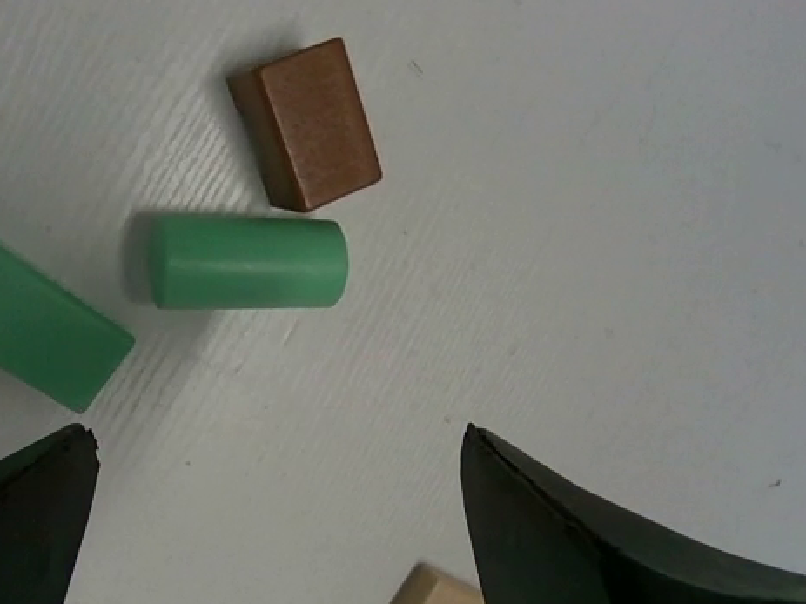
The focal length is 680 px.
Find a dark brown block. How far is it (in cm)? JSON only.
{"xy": [305, 124], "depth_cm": 20.1}
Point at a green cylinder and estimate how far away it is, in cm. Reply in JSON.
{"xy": [249, 261], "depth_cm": 20.9}
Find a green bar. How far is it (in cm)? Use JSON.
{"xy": [14, 315], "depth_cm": 20.1}
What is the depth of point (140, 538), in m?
0.249
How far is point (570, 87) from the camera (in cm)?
26.4
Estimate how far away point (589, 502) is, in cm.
10.0
